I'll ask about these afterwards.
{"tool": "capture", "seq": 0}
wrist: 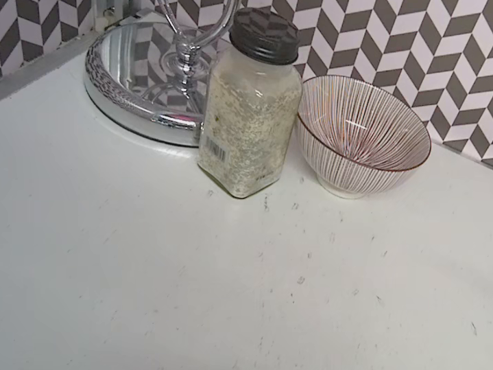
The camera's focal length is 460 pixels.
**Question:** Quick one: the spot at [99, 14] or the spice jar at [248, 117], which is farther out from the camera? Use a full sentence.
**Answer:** Measured from the camera, the farther of the spice jar at [248, 117] and the spot at [99, 14] is the spot at [99, 14].

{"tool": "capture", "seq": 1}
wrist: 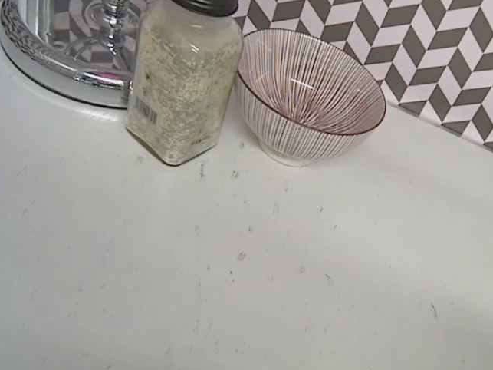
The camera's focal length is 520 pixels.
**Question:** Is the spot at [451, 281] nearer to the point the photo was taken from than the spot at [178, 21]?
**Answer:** No

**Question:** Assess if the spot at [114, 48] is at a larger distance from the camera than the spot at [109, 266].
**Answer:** Yes

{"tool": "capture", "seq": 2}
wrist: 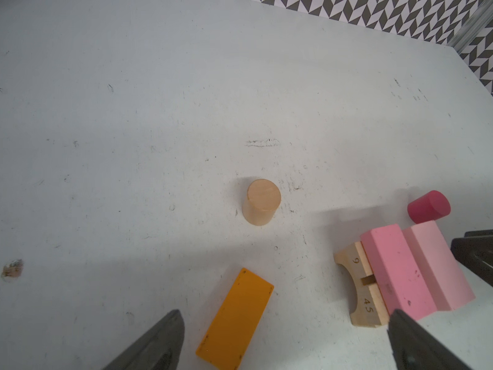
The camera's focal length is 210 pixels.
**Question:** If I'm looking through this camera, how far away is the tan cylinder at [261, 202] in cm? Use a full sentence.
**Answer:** Measured from the camera, the tan cylinder at [261, 202] is 16.9 centimetres away.

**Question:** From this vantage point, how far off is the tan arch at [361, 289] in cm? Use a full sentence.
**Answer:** Relative to the camera, the tan arch at [361, 289] sits at a depth of 14.3 centimetres.

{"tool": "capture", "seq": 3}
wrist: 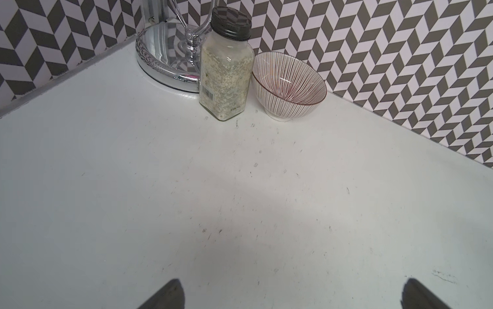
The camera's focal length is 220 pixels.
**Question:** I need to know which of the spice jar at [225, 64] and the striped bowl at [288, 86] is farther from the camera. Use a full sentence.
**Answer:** Of the spice jar at [225, 64] and the striped bowl at [288, 86], the camera is farther from the striped bowl.

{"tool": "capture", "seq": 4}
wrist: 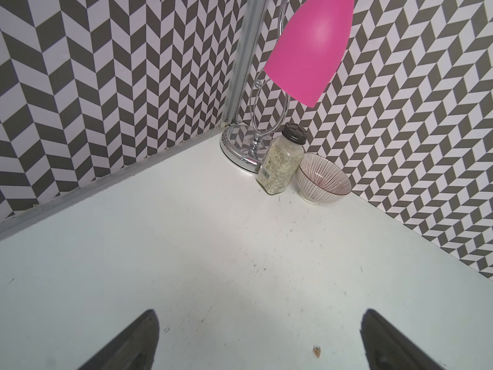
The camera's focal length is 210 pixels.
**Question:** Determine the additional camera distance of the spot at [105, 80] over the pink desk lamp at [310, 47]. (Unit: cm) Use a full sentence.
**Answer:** Along the optical axis, the spot at [105, 80] lies beyond the pink desk lamp at [310, 47] by 5.8 centimetres.

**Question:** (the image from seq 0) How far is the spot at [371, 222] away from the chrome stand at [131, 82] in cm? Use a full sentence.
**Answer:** The distance from the spot at [371, 222] to the chrome stand at [131, 82] is 21.9 centimetres.

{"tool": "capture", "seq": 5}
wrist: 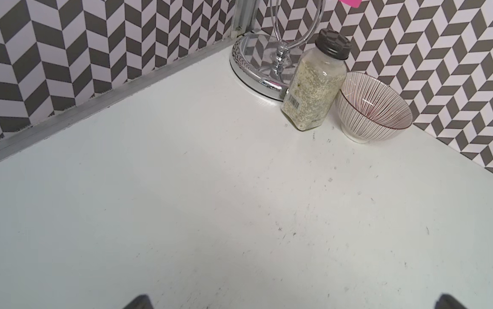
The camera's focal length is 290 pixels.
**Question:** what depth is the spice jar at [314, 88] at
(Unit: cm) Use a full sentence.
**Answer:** The camera sees the spice jar at [314, 88] at a depth of 33.5 centimetres.

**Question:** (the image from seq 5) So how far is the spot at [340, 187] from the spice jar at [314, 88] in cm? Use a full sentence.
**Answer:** A string stretched from the spot at [340, 187] to the spice jar at [314, 88] would measure 11.5 centimetres.

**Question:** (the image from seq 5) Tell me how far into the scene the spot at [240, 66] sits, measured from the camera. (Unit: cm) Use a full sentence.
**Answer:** The spot at [240, 66] sits 41.4 centimetres from the camera.

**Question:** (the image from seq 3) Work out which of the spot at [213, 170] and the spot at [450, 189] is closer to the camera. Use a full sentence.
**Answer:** Of the spot at [213, 170] and the spot at [450, 189], the lower depth value goes to the spot at [213, 170].

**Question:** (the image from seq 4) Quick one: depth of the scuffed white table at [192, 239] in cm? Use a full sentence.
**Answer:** The range from the camera to the scuffed white table at [192, 239] is 27.0 centimetres.

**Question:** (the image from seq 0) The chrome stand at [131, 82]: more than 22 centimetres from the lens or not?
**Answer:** Yes

